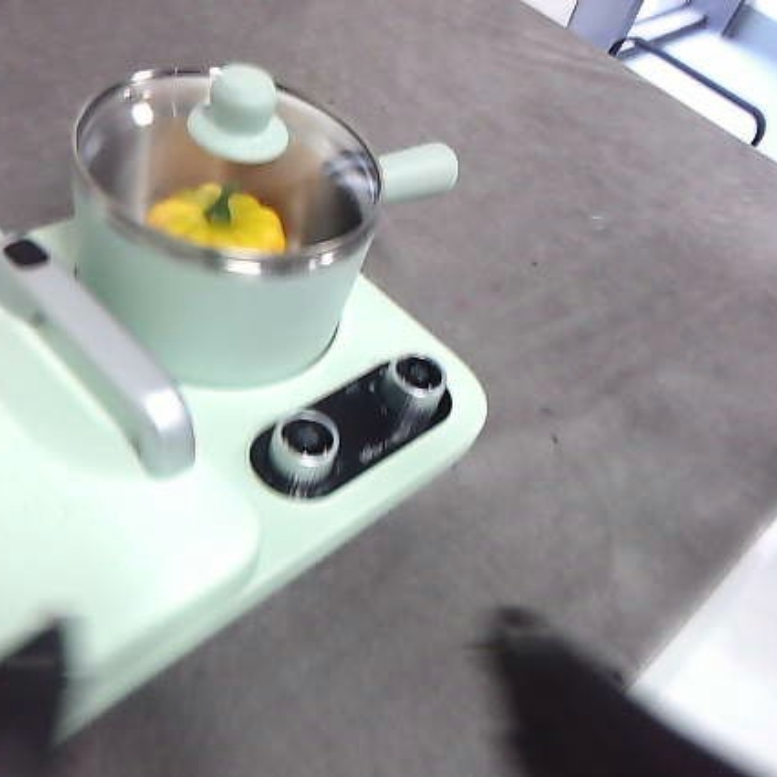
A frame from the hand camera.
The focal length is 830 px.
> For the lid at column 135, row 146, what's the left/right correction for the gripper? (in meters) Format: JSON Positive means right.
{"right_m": -0.078}
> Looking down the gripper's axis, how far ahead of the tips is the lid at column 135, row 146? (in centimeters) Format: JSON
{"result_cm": 34.6}
